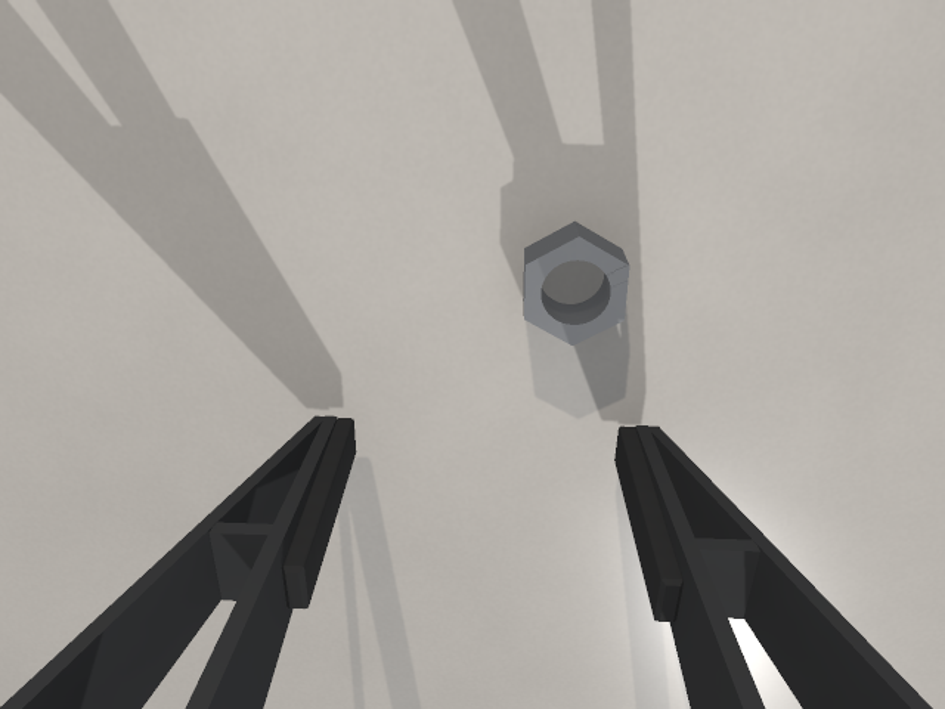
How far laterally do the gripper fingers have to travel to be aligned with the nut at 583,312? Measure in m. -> 0.013 m right or so.
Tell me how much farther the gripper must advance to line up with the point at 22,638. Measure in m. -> Still 0.005 m.
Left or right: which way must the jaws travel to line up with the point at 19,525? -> Looks like left.
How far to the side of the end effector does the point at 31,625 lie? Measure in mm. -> 83 mm left to line up with the point at 31,625.
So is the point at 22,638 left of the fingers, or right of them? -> My answer: left.
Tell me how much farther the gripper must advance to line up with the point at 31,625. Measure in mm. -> The point at 31,625 is 5 mm ahead.
